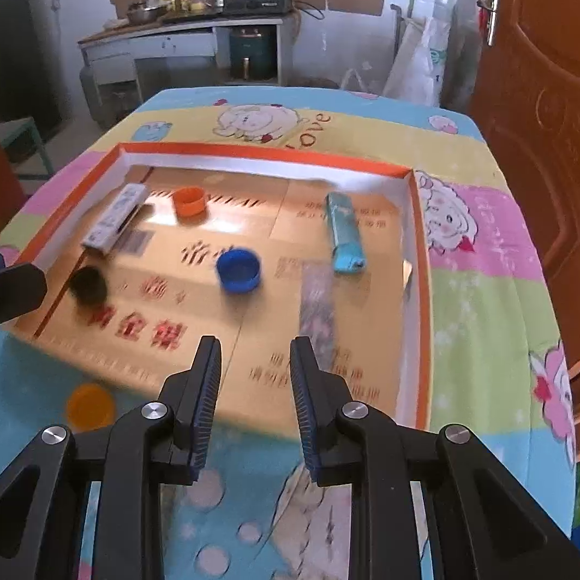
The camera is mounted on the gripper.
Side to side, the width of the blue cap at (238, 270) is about 30 millimetres.
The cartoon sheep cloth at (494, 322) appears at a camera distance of 199 millimetres.
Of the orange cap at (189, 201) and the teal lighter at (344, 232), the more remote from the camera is the orange cap.
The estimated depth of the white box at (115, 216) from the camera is 267 millimetres.
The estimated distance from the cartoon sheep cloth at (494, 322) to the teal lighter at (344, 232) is 134 millimetres.
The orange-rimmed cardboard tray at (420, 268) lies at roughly 206 millimetres from the camera.
